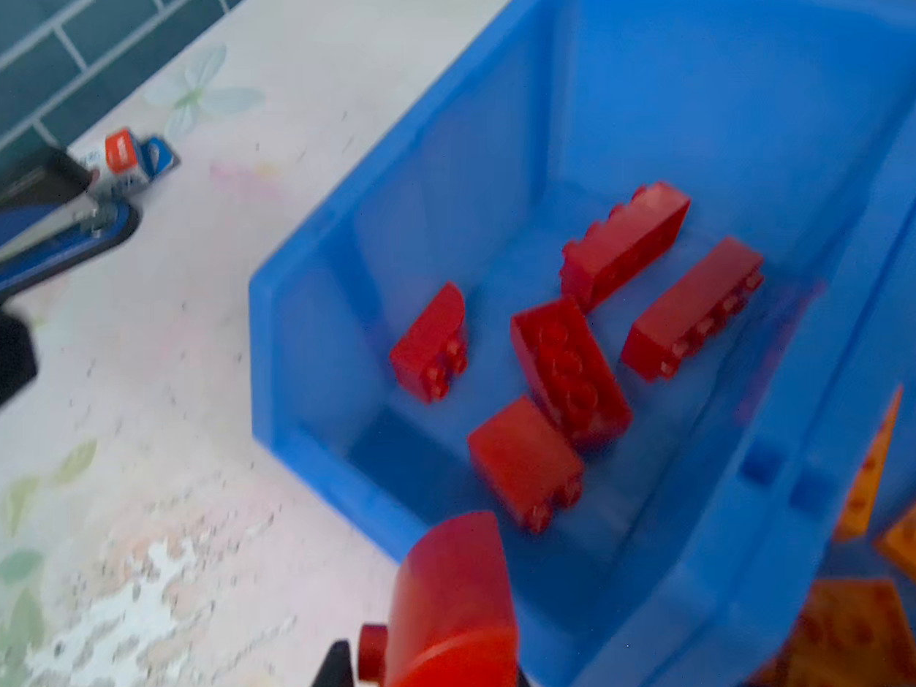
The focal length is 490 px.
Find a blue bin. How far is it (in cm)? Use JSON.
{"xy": [778, 93], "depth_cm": 20.7}
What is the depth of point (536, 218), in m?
0.294
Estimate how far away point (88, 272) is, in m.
0.351
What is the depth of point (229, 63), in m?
0.436
